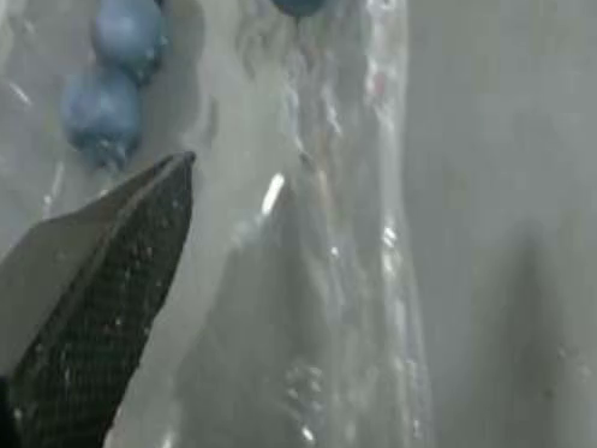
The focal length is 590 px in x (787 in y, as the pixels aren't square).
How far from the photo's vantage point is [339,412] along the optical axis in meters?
0.139

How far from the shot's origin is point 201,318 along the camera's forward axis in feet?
0.485

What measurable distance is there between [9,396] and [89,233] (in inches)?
1.02

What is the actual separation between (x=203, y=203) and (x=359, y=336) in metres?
0.049

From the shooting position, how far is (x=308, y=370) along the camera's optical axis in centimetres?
14.3

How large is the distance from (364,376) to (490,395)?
31 millimetres

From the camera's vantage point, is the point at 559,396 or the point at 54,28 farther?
the point at 54,28

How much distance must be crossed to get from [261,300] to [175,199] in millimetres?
40

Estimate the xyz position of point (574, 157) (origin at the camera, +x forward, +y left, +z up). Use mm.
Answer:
(167, -84, 14)

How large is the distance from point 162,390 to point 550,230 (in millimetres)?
105

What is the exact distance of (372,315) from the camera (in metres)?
0.148

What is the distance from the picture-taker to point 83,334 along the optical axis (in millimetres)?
85

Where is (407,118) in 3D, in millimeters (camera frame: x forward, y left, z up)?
(171, -33, 23)

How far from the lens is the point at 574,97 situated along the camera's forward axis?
0.577 feet

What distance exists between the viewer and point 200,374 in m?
0.143

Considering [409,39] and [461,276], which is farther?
[409,39]

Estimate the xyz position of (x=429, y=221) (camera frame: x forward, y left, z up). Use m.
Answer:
(0.158, -0.036, 0.000)

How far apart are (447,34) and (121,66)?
99mm

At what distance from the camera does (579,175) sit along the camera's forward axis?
164mm

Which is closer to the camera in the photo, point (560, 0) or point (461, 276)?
point (461, 276)

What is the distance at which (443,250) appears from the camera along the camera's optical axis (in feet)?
0.508
